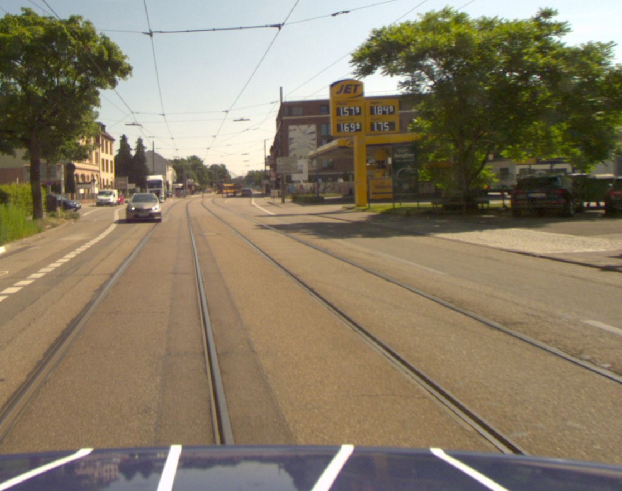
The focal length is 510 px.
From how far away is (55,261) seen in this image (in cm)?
1126

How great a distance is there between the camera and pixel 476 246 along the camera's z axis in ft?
48.5

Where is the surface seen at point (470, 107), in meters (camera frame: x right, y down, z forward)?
(6.44, -6.08, 24.08)

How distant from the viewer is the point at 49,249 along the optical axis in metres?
13.7

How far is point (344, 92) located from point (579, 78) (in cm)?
1237

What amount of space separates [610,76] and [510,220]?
729 centimetres

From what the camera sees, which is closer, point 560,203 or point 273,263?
point 273,263

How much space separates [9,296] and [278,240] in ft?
30.9

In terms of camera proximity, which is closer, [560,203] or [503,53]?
[560,203]

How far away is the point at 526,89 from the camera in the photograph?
25612 mm

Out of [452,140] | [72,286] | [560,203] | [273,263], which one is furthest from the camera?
[452,140]

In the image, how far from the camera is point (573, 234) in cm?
1680

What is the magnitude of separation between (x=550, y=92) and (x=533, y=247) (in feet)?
30.3

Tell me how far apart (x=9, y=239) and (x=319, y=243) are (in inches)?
371

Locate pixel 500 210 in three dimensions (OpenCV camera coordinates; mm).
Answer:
(7425, -1597, 24142)

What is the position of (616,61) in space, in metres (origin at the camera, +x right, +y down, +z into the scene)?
(11.47, -7.42, 23.32)

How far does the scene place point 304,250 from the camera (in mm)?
13428

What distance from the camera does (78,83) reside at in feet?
77.9

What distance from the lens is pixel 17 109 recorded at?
17.7m

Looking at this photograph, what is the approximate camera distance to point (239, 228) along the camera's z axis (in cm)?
2046

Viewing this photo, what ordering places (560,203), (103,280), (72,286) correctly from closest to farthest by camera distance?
1. (72,286)
2. (103,280)
3. (560,203)

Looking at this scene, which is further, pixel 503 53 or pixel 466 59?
pixel 503 53

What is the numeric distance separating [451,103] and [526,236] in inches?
229
